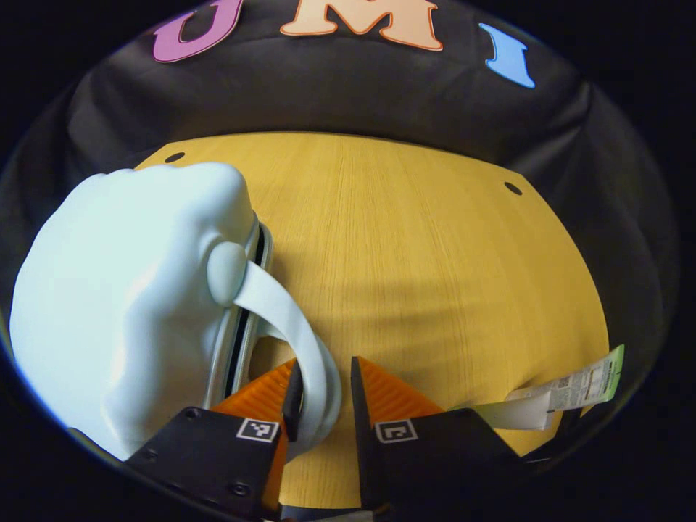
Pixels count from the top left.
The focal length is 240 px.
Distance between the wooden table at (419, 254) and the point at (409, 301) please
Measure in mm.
Looks like 78mm.
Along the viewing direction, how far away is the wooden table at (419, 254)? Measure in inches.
Close to 11.3in.
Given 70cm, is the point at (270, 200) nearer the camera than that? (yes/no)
Yes.
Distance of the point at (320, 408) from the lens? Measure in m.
The point at (320, 408) sits about 0.105m away.
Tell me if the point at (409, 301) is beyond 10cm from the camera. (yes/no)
Yes.
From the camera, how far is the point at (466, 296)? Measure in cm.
Depth: 25.4cm.
